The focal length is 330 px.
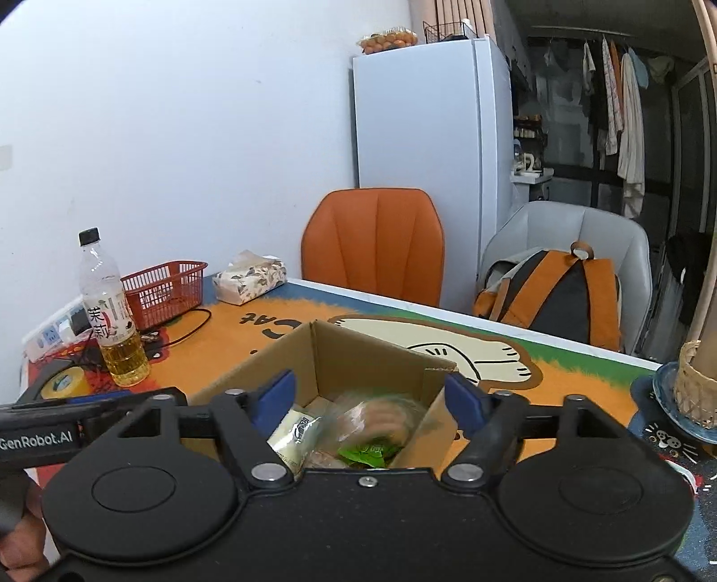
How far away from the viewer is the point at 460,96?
3.046ft

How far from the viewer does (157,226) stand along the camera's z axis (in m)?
0.700

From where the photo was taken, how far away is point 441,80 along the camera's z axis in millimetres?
936

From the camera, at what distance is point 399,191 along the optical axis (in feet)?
3.683

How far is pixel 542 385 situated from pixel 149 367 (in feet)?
1.803

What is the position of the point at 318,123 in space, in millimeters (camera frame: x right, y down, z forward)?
(-173, -603, 1060)

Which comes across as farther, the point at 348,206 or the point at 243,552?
the point at 348,206

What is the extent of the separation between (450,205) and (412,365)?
924 millimetres

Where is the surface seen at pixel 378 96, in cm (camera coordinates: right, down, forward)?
(3.9, -72.7, 107.1)

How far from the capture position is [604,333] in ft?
1.841

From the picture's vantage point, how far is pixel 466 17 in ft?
3.621

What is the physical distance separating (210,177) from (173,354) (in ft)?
1.774

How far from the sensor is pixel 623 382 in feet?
1.122

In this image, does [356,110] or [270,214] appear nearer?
[270,214]

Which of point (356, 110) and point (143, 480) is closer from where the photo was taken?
point (143, 480)

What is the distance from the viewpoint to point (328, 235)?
112.3 cm

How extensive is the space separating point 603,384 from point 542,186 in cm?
215.0

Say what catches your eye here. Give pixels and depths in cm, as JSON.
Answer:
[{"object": "table mat", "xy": [251, 340], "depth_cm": 50.5}, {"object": "cardboard box", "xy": [359, 354], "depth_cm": 30.8}]
